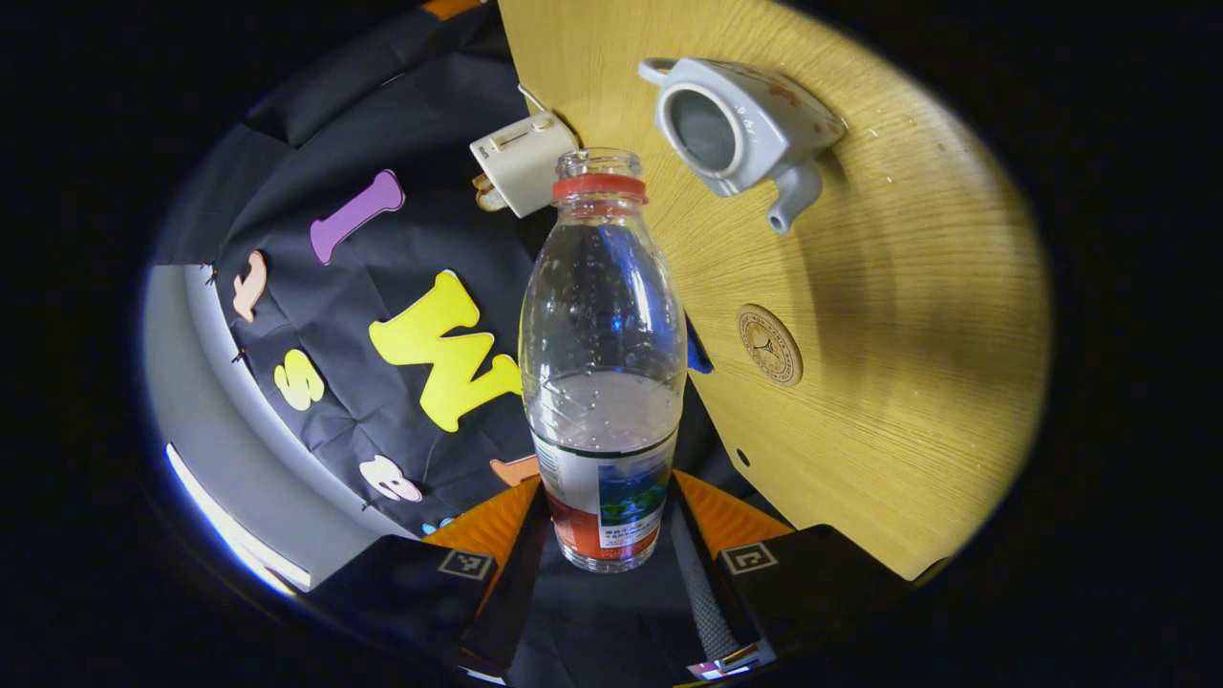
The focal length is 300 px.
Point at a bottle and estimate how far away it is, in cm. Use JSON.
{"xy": [600, 328], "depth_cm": 8.8}
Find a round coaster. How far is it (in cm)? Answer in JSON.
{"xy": [766, 337], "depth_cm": 29.4}
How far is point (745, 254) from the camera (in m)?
0.24
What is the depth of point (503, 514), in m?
0.10
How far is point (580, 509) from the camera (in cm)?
10.4
